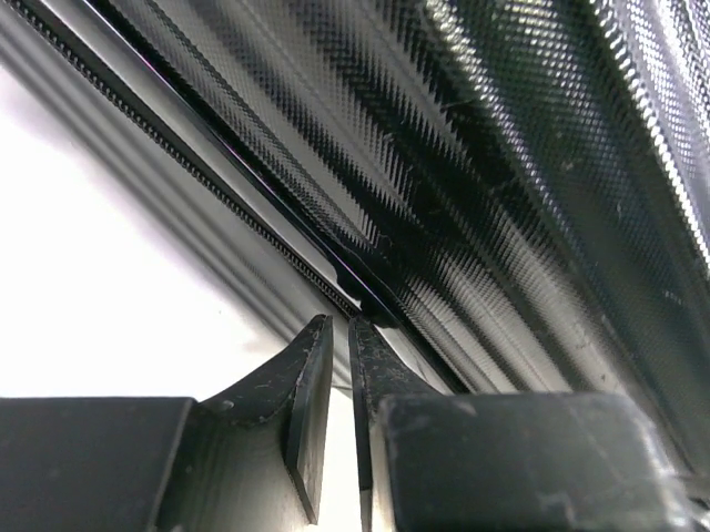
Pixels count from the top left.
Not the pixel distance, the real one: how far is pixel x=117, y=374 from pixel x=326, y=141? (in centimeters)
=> 16.0 centimeters
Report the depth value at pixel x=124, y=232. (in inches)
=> 8.2 inches
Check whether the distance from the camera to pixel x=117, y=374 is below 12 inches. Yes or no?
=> Yes
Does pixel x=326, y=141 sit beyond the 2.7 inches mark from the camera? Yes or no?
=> Yes
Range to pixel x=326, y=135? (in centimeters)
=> 12.1 centimeters
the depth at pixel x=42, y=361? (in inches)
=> 7.4 inches
